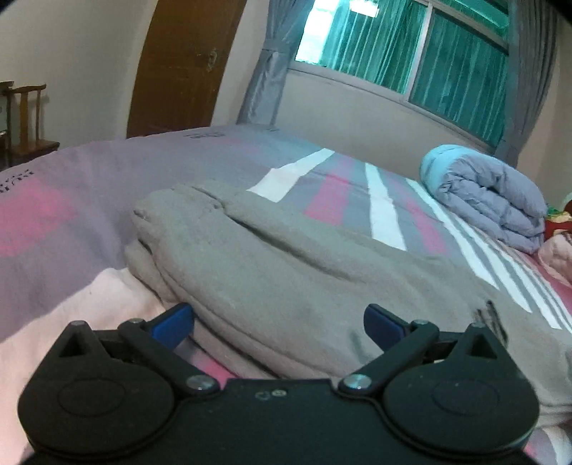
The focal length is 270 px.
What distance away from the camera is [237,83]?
60.27 inches

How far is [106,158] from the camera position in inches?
13.06

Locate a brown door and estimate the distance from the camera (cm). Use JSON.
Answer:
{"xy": [182, 68], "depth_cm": 153.5}

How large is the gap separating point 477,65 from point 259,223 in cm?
209.8

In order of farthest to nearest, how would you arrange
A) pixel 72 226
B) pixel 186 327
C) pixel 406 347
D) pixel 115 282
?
pixel 72 226 > pixel 115 282 > pixel 186 327 > pixel 406 347

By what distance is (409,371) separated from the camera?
60mm

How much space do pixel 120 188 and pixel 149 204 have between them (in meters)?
0.132

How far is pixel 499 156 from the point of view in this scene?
1.264 meters

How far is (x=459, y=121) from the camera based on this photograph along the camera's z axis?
1369mm

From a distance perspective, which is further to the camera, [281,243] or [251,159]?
[251,159]

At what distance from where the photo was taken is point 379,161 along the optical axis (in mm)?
1573

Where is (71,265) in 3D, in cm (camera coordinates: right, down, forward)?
(-15.3, 1.6, 14.9)

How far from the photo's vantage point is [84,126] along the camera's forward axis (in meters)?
1.462

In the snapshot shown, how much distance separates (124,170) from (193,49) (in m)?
1.778

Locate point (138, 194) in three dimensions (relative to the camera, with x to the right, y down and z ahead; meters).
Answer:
(-0.164, -0.057, 0.268)

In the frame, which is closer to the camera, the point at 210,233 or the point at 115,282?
the point at 115,282

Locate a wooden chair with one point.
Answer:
[29,122]

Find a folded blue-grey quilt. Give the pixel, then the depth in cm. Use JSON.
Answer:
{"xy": [490, 200], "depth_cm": 69.5}

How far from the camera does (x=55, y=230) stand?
0.170 meters

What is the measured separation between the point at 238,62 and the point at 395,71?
41.09 inches
